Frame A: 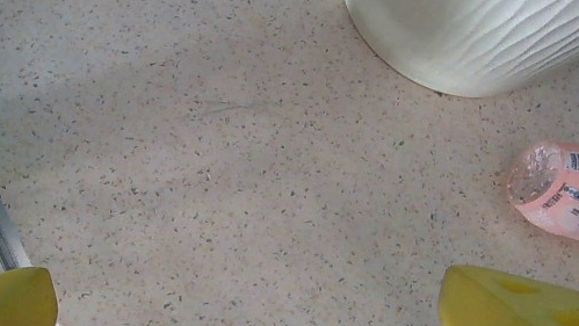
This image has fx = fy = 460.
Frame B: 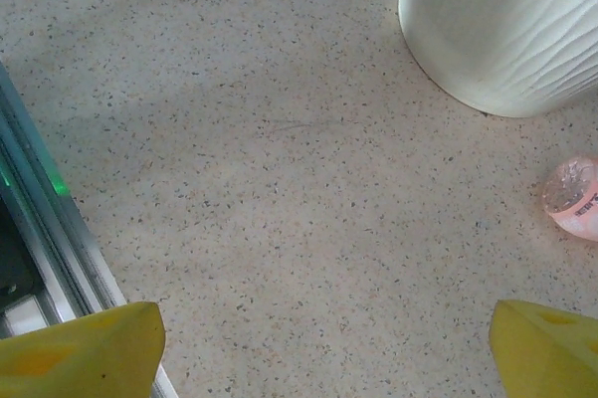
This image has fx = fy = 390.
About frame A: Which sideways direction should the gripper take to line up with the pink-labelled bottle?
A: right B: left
A

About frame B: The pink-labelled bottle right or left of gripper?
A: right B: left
A

